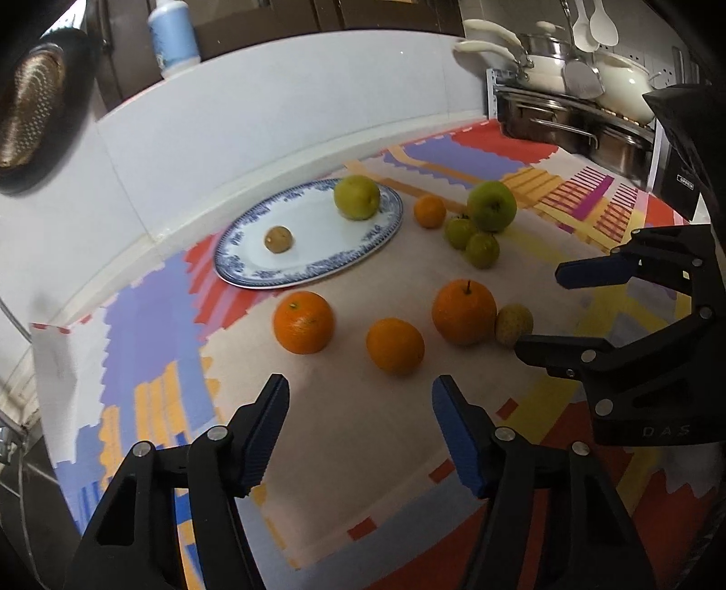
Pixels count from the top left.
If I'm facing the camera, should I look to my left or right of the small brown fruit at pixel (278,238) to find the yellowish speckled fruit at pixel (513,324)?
Left
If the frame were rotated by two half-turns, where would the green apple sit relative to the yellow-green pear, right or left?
Right
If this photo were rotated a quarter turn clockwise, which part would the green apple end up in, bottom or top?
Bottom
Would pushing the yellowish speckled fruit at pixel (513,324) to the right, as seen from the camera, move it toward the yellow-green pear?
No
